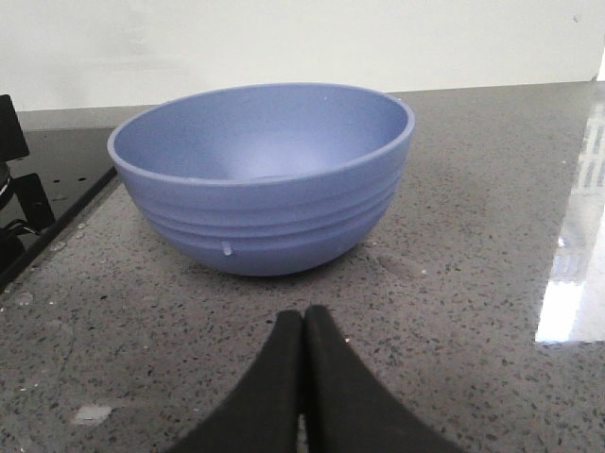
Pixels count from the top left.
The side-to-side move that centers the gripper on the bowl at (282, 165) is 0.5 inches to the left.
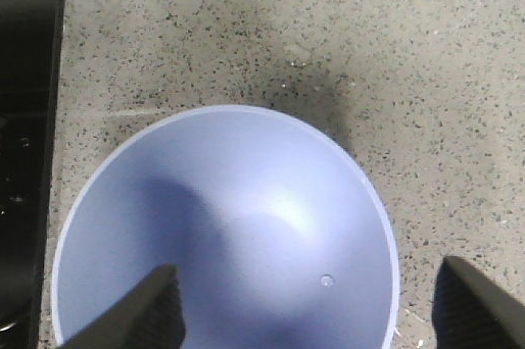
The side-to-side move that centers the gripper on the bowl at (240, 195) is 1.5 inches to the left.
